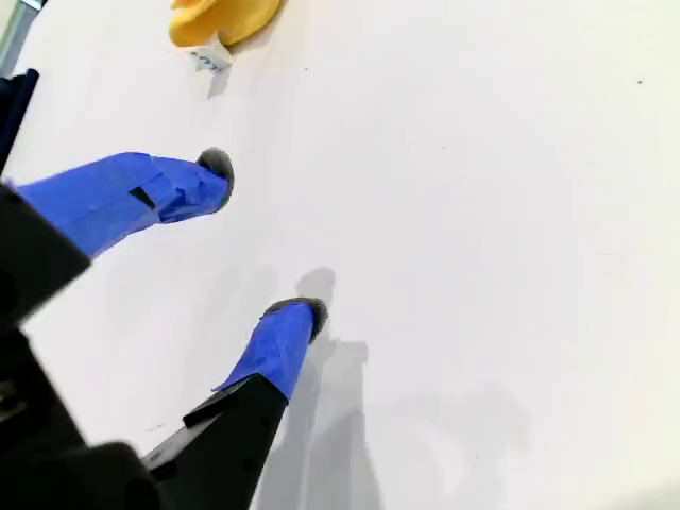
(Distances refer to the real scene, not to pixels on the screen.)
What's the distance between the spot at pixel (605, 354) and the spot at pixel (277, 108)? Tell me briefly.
It comes to 15.7 centimeters.
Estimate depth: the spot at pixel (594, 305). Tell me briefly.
That's 11.4 centimeters.
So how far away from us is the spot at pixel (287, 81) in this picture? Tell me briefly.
Depth: 21.0 centimeters.
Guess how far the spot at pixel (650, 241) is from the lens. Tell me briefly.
Its depth is about 11.1 centimeters.
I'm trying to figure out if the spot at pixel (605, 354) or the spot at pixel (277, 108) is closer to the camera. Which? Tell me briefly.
Going with the spot at pixel (605, 354).
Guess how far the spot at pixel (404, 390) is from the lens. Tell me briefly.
Close to 13.6 centimeters.
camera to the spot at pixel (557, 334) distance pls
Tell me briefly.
Approximately 11.7 centimeters.
